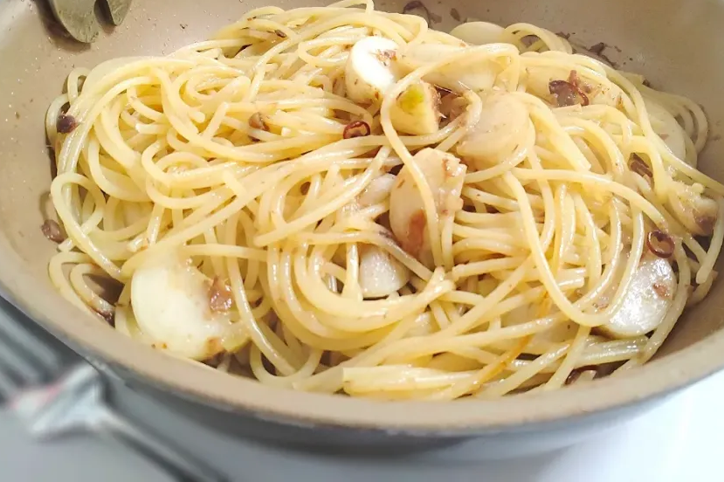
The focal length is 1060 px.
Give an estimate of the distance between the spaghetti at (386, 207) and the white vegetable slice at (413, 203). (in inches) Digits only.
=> 0.5
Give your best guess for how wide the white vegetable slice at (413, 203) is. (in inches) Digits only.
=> 0.7
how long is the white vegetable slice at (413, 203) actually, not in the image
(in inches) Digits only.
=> 1.2
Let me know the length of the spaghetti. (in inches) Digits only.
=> 7.7
